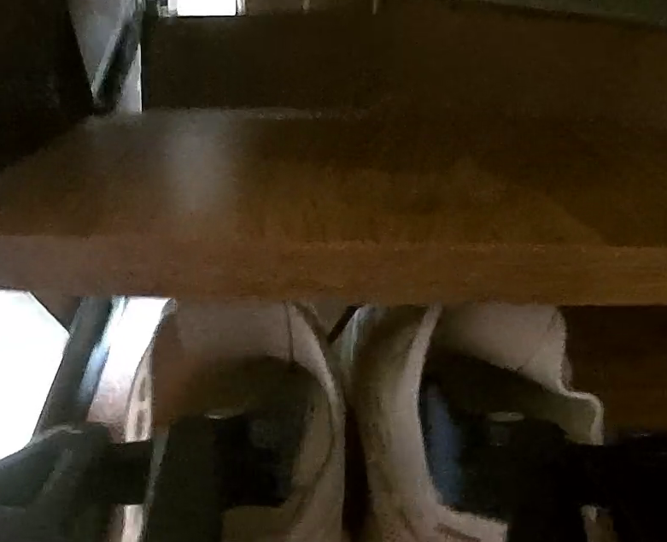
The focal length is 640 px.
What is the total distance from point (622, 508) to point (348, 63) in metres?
0.263

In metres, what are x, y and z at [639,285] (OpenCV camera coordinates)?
(0.062, 0.003, 0.120)

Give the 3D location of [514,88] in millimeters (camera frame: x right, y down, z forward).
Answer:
(90, -90, 299)

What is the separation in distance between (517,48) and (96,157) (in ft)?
0.711

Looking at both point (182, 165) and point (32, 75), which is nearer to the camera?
point (182, 165)

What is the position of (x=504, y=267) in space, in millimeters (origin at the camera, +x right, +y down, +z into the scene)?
(31, -1, 115)

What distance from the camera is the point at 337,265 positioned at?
113 mm

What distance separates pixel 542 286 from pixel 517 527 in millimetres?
61

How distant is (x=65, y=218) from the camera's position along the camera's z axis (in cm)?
12.8

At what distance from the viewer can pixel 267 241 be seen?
0.112 metres

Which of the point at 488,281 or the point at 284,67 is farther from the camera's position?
the point at 284,67

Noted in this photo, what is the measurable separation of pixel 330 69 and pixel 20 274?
210mm

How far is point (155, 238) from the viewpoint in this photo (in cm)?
11.6

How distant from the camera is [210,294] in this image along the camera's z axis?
11.4cm

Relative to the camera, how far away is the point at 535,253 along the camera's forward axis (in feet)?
0.378

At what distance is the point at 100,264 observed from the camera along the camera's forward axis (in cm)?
12.0

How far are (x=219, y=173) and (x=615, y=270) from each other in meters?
0.089

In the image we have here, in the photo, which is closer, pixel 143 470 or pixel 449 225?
pixel 143 470

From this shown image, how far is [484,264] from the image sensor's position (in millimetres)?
114

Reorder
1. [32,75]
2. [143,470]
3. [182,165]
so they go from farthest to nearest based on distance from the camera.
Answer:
[32,75]
[182,165]
[143,470]

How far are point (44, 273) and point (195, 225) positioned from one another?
3.5cm

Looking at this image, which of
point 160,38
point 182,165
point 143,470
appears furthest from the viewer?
point 160,38

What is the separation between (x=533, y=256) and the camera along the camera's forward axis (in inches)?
4.54
